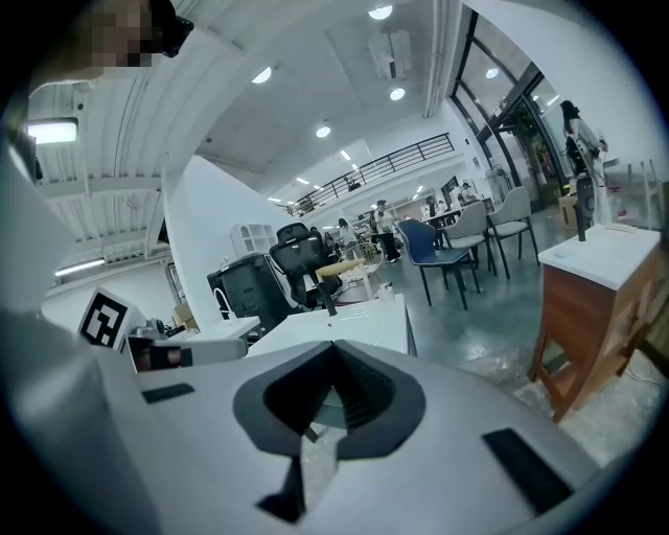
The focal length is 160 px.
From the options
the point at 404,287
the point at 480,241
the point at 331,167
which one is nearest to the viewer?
the point at 480,241

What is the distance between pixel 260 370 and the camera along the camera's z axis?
6.4 centimetres

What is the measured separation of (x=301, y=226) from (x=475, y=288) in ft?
5.80

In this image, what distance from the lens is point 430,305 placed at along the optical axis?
1.32m

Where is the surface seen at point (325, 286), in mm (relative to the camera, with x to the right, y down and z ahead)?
(-43, 110, 775)

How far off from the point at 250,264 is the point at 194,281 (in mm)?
674

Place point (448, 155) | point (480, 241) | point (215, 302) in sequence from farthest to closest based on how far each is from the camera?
1. point (448, 155)
2. point (215, 302)
3. point (480, 241)

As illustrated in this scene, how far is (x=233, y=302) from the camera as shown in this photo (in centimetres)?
159.2

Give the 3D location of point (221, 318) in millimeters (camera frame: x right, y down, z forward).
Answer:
(-1277, 605, 1514)

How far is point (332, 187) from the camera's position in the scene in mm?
6037

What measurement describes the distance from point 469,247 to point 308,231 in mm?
1486

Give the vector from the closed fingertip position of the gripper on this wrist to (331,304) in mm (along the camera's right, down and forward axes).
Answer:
(-5, 147, 669)

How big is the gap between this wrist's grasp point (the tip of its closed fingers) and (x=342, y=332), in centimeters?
54.1

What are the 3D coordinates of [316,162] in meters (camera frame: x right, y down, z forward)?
(-0.764, -4.339, 6.006)

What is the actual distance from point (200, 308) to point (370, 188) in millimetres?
5760

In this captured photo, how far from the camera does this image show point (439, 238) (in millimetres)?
1463

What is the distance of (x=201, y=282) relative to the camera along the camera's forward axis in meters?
1.44

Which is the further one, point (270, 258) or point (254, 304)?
point (270, 258)

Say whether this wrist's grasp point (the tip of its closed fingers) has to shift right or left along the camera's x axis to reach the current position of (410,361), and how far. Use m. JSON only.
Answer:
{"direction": "right", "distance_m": 0.046}

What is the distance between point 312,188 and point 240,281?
20.100 feet

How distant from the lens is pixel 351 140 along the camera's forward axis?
17.391 ft

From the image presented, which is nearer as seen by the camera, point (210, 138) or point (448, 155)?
point (210, 138)

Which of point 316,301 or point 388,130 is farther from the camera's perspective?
point 388,130

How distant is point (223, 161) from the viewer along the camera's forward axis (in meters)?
4.56

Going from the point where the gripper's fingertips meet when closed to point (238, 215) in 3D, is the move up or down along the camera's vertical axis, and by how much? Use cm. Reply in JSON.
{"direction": "up", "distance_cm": 109.3}

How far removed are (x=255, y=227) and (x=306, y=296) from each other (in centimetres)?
238.5

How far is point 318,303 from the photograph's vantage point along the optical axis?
158.1 centimetres
